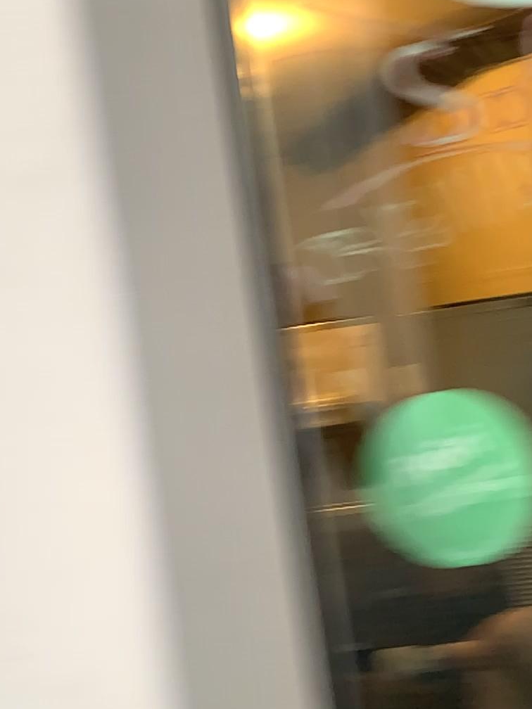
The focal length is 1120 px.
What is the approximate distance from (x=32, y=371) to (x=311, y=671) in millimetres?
673

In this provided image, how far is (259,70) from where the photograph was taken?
4.57m

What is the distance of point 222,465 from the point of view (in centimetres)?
150

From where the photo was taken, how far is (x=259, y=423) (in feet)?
5.30

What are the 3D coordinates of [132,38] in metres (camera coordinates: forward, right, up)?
(1.47, -0.18, 0.42)

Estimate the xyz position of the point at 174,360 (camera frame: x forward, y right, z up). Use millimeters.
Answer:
(1486, -120, -7)

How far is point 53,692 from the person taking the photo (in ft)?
5.01

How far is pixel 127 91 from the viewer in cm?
147

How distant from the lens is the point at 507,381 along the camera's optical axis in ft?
12.4

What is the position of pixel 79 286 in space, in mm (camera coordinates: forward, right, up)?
(1503, -250, 91)

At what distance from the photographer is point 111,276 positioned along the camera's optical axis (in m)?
1.49

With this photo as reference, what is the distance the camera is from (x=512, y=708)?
10.6 ft

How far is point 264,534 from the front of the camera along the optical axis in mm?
1538
